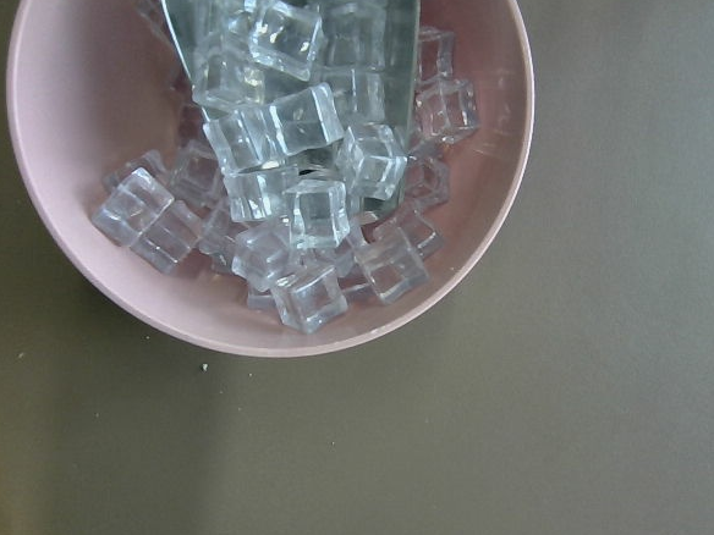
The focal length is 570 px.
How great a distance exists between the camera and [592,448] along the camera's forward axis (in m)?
0.333

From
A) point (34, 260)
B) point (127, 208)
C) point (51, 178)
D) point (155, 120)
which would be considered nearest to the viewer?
point (51, 178)

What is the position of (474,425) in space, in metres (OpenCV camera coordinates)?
(0.069, 0.093, 0.329)

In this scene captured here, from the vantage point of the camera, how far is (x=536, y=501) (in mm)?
333

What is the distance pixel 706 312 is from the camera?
0.331 meters

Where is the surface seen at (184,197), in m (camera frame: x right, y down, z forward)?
(-0.079, -0.032, 0.261)

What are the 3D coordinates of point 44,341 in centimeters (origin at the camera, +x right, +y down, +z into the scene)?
(-17.2, 4.1, 31.3)

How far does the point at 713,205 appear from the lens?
32.8 cm

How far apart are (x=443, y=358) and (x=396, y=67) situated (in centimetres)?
16.7

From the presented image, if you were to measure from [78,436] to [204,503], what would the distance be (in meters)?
0.080

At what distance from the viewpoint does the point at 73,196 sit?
0.237 metres

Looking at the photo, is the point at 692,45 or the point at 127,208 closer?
the point at 127,208

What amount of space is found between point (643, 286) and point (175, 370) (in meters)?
0.274

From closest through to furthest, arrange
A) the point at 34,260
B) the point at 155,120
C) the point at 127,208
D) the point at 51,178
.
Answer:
the point at 51,178
the point at 127,208
the point at 155,120
the point at 34,260

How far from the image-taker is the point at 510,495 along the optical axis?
33.2cm

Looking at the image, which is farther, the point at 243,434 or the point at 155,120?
the point at 243,434

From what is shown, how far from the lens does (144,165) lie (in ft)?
0.849

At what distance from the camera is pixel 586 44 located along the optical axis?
31.9 cm

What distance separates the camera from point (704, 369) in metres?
0.333

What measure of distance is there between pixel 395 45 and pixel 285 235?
3.55 inches

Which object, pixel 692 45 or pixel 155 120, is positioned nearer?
pixel 155 120

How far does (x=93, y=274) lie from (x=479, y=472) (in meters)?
0.238

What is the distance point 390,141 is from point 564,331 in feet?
0.559
